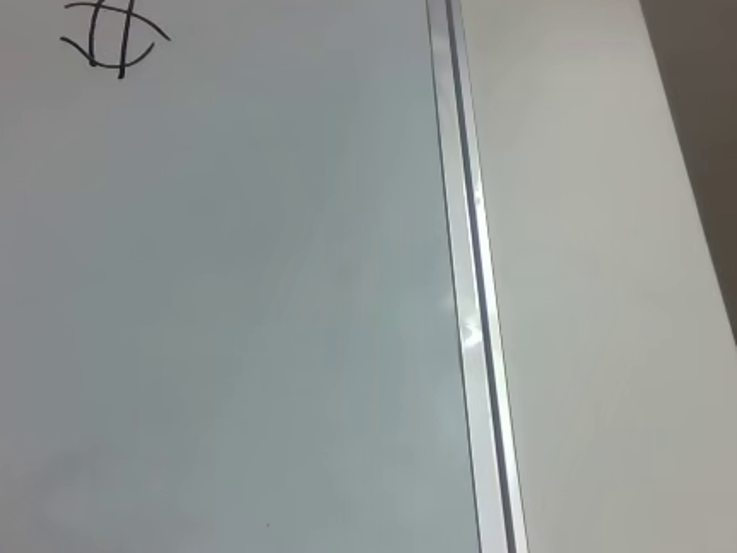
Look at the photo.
depth of point x=110, y=415 (cm): 39.1
range delta point x=47, y=89 minus point x=505, y=493 (cm): 9.1
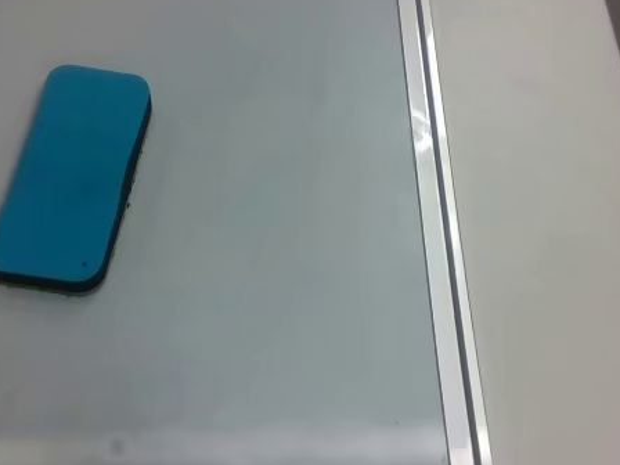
depth of point x=43, y=390 (cm): 34.9
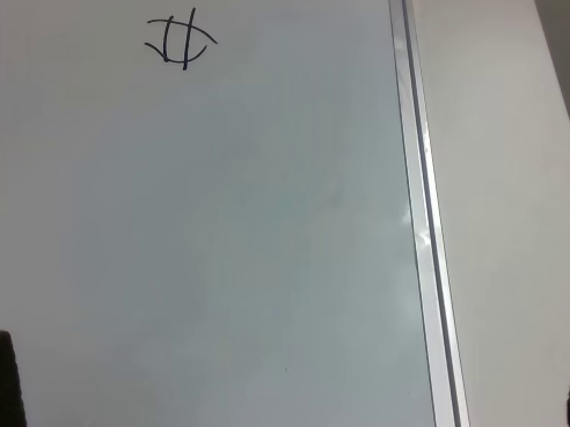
depth of point x=316, y=64 (cm): 52.5
